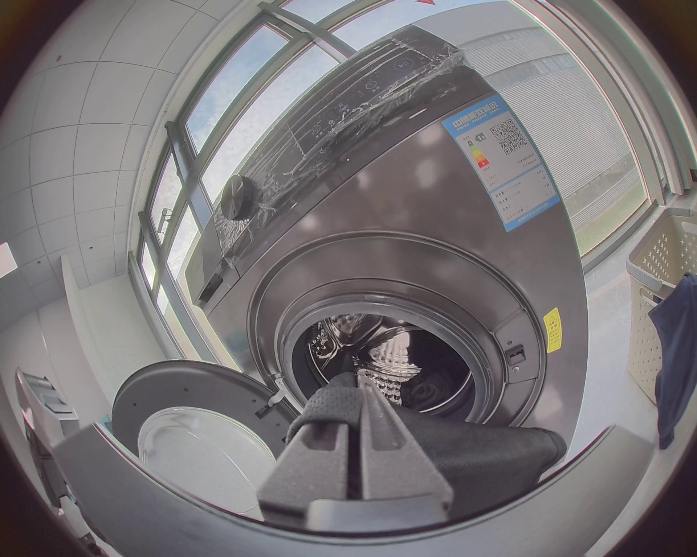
farther-by the spot at (187, 176) vs the spot at (276, 323): 0.963m
farther-by the spot at (319, 214) vs the spot at (479, 145): 0.070m
the spot at (384, 240) camera range: 0.172m
line length the spot at (207, 180) to the spot at (479, 145): 1.951m
distance from the spot at (205, 139) to the spot at (384, 240): 2.006m
